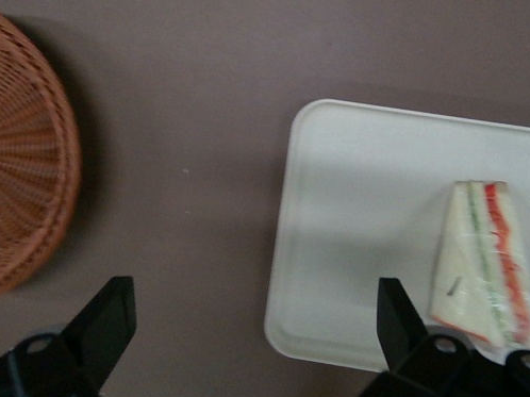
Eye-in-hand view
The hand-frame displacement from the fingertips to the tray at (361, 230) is 0.08 m to the right, 0.07 m down and 0.24 m forward.
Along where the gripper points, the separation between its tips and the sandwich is 0.17 m.
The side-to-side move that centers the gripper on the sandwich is 0.17 m to the right.
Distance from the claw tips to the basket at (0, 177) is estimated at 0.38 m.
